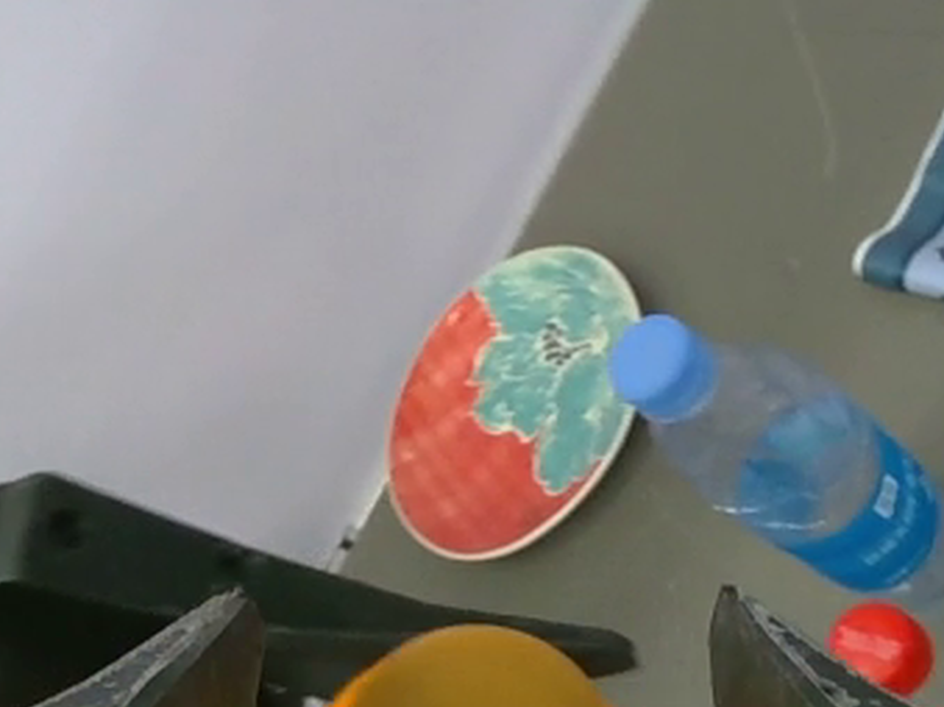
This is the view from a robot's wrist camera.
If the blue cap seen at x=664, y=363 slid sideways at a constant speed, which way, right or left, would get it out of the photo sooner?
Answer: right
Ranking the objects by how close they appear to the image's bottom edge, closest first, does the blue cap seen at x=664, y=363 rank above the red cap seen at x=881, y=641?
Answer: no
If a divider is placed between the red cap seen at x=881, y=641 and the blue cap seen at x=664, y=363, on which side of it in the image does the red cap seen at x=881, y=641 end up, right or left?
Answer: right
